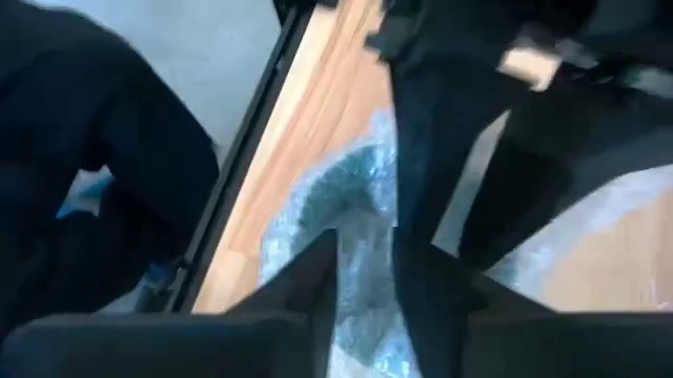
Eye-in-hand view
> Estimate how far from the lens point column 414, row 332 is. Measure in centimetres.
Depth: 8.6 centimetres.
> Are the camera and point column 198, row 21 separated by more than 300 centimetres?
No.
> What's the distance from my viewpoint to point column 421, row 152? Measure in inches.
4.1 inches, roughly.
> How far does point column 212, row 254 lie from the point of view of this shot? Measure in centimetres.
Close to 23.6 centimetres.
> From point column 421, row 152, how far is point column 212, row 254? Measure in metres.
Somewhere around 0.180 metres.
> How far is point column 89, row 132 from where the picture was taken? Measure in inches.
Close to 16.6 inches.
